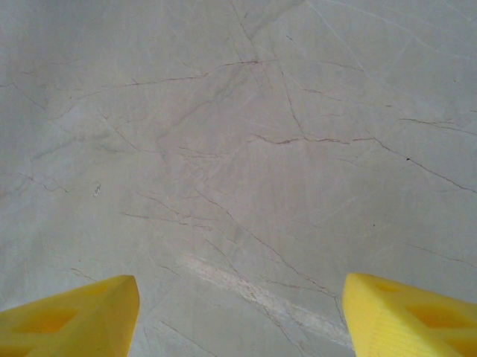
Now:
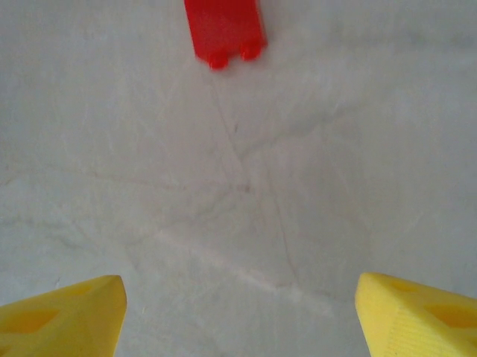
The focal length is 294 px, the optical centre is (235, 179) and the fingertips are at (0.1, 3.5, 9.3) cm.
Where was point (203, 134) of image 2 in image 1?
[220, 28]
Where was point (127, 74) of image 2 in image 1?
out of view
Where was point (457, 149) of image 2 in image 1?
out of view
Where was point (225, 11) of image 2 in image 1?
out of view
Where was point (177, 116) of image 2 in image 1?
[201, 19]
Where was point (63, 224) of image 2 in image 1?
[108, 133]
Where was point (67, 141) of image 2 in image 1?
[117, 63]
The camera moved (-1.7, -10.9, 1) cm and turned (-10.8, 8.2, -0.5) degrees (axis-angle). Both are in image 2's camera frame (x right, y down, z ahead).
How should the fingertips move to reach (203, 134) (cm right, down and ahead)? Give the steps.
Match in image 1: (220, 28)
Lens distortion: small
Without the rotation = (220, 28) rotated by (10.8, -8.2, 0.5) degrees = (174, -55)
Disparity in y = -55 - 134 = -189 px
Pixels from centre = -55 - 179 = -234 px
Depth = (focal length * move down - pixels from centre * move ahead) / disparity = (294 * (-10.9) - (-234) * 1) / (-189) = (-3204.6 - (-234)) / (-189) = -2970.6 / (-189) = 15.7 cm
Right of the camera = (x - centre x) * depth / focal length = (203 - 235) * 15.7 / 294 = -1.7 cm
Down from the camera = (y - centre y) * depth / focal length = (134 - 179) * 15.7 / 294 = -2.4 cm
Offset = (right, down, depth) - fingertips = (-1.7, -2.4, 15.7) - (0.1, 3.5, 9.3) = (-1.8, -5.9, 6.4) cm
Would the fingertips close on that exact spot? no
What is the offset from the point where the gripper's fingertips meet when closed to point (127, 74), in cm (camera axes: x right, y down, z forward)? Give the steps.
Match in image 1: out of view, so can't triangulate
Depth by eye ~ 16.3 cm
Right of the camera = (x - centre x) * depth / focal length = (127 - 235) * 16.3 / 294 = -6.0 cm
Down from the camera = (y - centre y) * depth / focal length = (74 - 179) * 16.3 / 294 = -5.8 cm
Offset = (right, down, depth) - fingertips = (-6.0, -5.8, 16.3) - (0.1, 3.5, 9.3) = (-6.1, -9.3, 7.0) cm
Would the fingertips close on that exact spot? no
